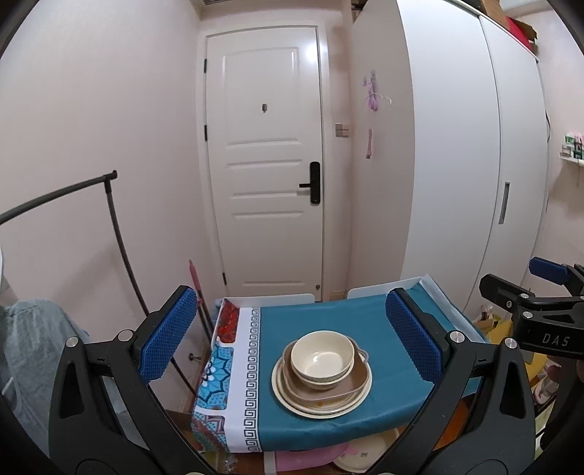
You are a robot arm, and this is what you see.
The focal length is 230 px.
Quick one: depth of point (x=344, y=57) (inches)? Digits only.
46.0
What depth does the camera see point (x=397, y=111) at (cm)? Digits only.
76.4
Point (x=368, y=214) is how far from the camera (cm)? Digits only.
122.7
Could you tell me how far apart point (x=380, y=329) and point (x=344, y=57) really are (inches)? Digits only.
62.9
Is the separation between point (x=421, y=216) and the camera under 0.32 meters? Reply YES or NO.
NO
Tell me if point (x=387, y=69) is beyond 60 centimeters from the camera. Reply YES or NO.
YES
